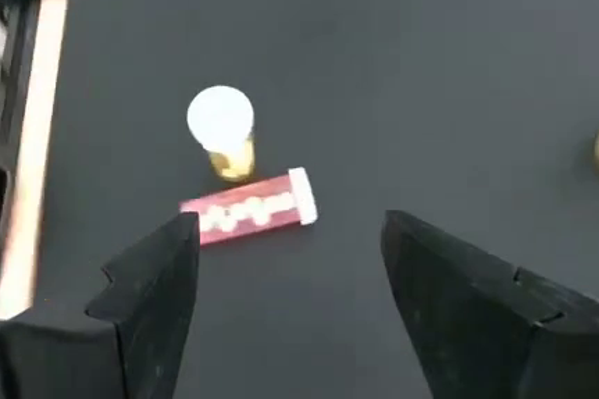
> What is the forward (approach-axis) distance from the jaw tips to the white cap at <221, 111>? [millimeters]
84 millimeters.
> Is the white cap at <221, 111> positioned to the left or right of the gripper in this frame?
Left.
